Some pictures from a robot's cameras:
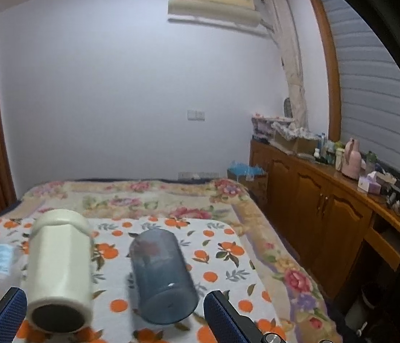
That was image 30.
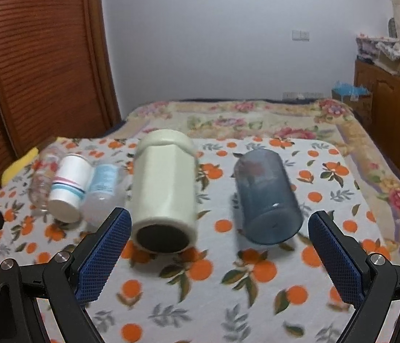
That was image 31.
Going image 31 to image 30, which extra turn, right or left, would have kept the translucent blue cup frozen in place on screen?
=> left
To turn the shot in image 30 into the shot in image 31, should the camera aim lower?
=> yes
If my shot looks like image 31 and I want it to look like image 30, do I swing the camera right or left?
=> right
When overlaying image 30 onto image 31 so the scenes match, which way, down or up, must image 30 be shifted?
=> up
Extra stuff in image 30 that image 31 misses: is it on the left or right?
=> right
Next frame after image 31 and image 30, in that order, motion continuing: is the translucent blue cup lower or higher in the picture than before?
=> lower
